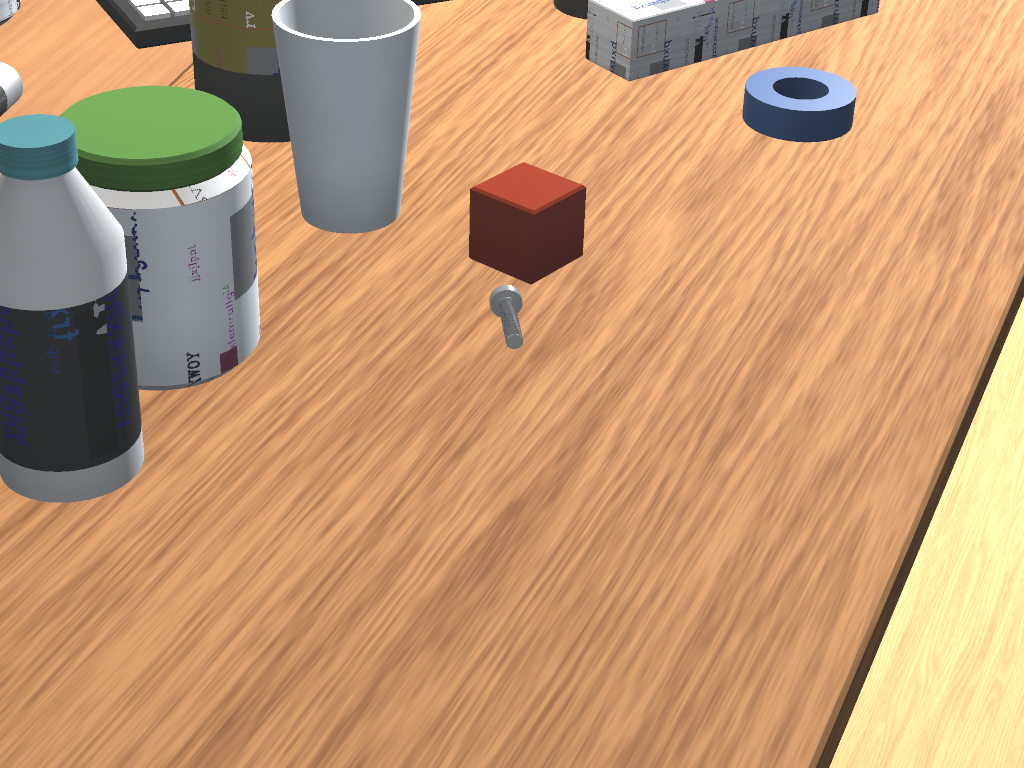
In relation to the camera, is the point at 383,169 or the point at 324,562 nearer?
the point at 324,562

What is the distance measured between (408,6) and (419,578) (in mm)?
338

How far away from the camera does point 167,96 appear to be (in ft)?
2.704

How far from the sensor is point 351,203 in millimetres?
949

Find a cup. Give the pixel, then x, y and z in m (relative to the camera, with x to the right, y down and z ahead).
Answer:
(348, 105), at (-0.079, -0.134, 0.915)

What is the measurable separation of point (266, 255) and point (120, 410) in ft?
0.664

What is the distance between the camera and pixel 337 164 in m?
0.935

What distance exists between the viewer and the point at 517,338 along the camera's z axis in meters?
0.858

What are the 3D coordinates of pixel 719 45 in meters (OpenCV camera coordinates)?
(0.127, -0.207, 1.164)

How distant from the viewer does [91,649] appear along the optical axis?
0.683m

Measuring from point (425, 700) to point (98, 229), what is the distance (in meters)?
0.216

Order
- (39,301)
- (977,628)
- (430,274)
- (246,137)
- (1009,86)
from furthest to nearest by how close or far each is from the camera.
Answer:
1. (977,628)
2. (1009,86)
3. (246,137)
4. (430,274)
5. (39,301)

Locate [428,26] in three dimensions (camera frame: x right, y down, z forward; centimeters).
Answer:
(-5.3, -22.5, 119.9)

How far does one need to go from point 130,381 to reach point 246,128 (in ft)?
1.056

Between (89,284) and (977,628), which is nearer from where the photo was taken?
(89,284)

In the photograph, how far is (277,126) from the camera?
104.3 centimetres

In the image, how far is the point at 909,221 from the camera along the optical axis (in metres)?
0.987

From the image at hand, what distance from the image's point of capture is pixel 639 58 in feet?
3.703
